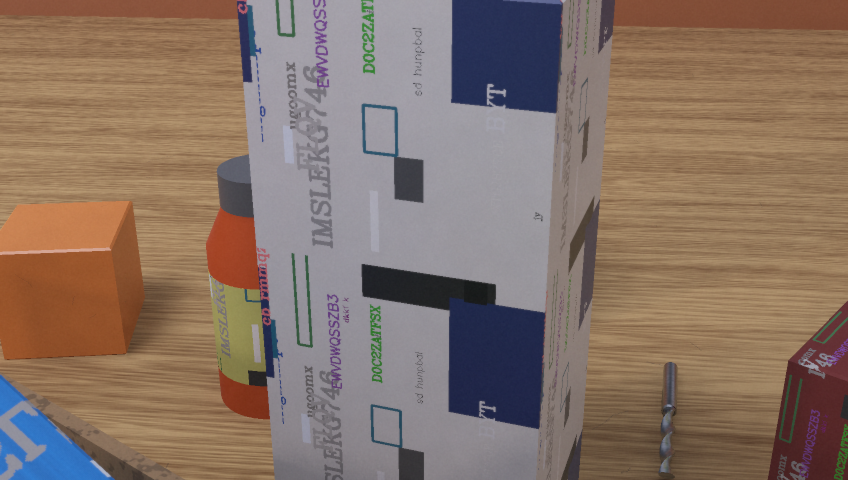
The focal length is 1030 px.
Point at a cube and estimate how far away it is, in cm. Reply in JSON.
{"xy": [69, 280], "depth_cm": 42.0}
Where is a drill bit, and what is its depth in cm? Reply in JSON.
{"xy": [667, 418], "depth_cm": 38.6}
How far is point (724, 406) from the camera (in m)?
0.402
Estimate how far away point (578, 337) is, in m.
0.291
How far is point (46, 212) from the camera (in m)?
0.448
